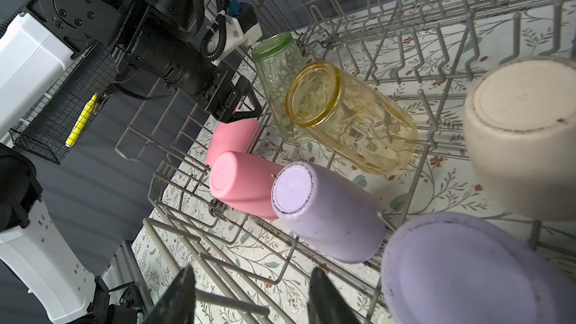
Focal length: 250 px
If I drag the lilac cup at <329, 211> straight away from the pink cup at <235, 135>, which way does it move in the image, right or left?
Right

Poking the pink cup at <235, 135> so it drifts away from the lilac cup at <329, 211>: right or left side, as the camera sees it?
Right

Suppose someone stood far beyond both objects, looking straight back toward the camera. Which would be farther from them, the lilac cup at <329, 211> or the pink cup at <235, 135>?
The lilac cup

